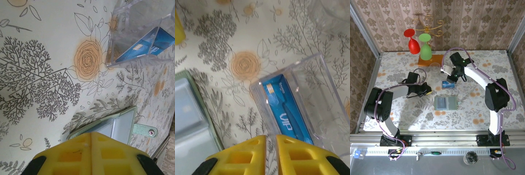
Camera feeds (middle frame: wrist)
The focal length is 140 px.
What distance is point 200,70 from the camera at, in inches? Point 200,70 sits about 8.0 inches away.
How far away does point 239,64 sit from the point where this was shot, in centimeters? About 20.0 centimeters from the camera.
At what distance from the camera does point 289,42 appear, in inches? The depth is 7.7 inches.
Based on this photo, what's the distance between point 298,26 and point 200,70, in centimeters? Straight line: 15.0 centimeters.
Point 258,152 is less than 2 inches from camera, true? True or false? False.
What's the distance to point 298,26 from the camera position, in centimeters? It's 19.6 centimeters away.
